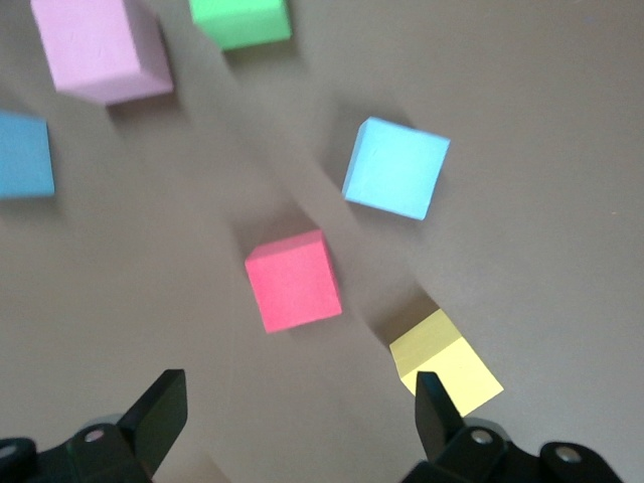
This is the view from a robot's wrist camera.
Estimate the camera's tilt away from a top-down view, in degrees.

11 deg

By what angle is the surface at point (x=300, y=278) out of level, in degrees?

1 deg

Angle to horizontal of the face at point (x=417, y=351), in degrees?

88 deg

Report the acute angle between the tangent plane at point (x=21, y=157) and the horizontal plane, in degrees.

90 deg

